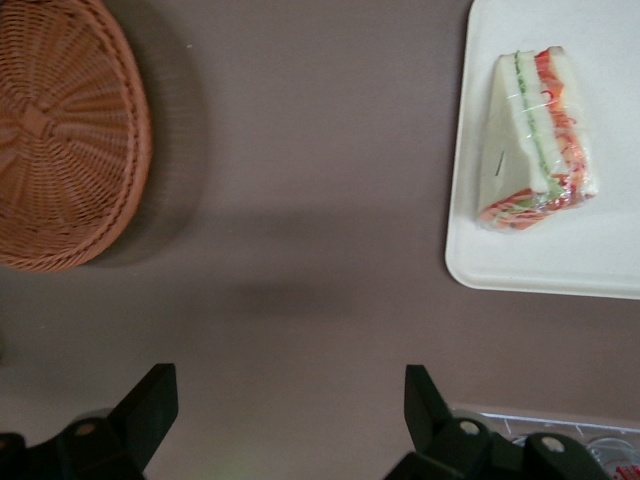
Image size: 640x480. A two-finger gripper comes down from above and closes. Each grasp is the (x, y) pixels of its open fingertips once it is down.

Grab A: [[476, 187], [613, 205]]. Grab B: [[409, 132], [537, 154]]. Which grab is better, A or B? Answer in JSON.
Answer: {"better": "A", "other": "finger_hits_object"}

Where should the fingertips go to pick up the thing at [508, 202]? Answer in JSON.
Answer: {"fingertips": [[483, 140], [619, 159]]}

